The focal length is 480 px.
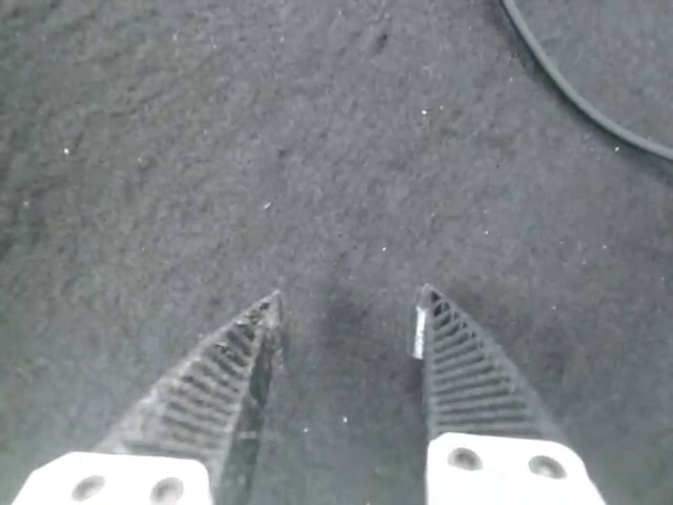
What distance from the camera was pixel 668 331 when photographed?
0.139 m

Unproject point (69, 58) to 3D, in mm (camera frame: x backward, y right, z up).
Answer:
(-138, -75, 54)

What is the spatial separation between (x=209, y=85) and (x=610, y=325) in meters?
0.135

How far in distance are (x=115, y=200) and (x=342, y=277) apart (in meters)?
0.069

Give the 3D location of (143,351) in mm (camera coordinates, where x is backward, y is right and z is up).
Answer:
(-138, -54, -31)

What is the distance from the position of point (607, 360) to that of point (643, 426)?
0.022 metres

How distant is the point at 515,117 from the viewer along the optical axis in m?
0.140

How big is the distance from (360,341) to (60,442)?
0.299ft

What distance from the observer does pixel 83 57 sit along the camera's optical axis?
0.138 metres

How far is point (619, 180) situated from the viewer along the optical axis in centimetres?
14.0

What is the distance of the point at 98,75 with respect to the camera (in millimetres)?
138

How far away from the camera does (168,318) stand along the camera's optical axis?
0.138m

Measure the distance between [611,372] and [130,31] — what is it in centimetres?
17.0

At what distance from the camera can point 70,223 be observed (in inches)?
5.45

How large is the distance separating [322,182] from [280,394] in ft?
0.205

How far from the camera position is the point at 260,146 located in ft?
0.456

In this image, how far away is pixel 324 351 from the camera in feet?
0.455

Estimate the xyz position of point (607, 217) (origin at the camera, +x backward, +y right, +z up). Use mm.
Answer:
(-140, 81, 8)
